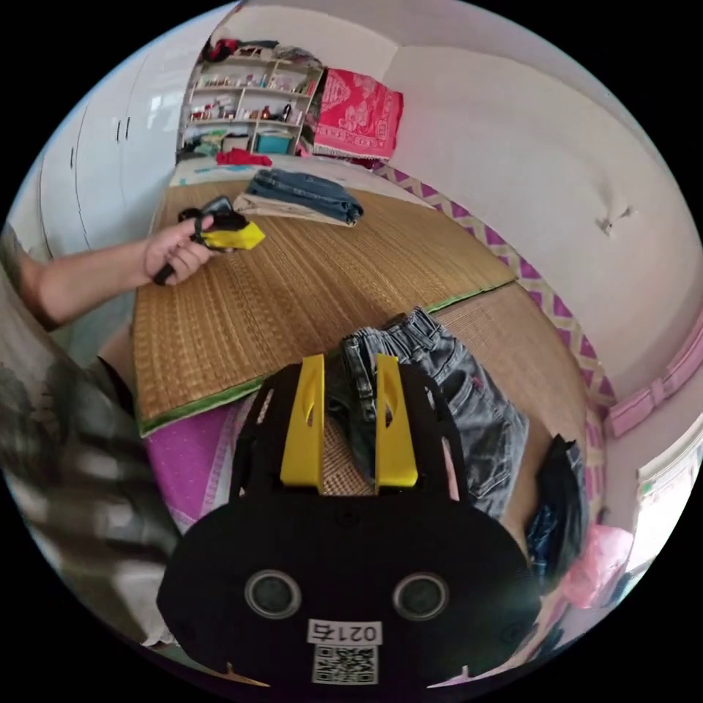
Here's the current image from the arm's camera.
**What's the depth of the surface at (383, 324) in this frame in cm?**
48.1 cm.

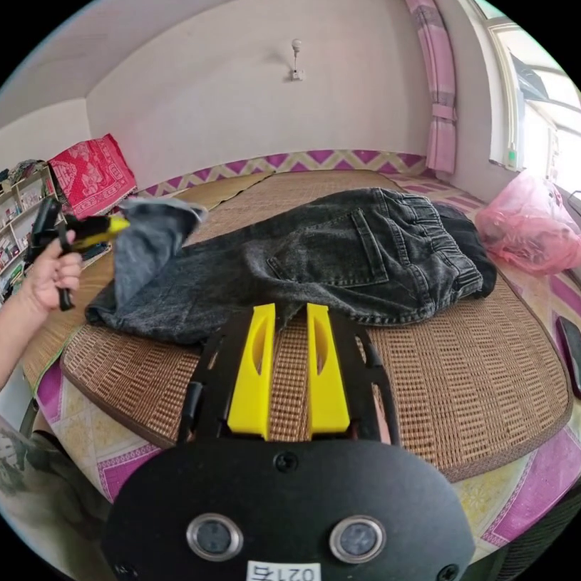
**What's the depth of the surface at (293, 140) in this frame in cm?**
173.9 cm.

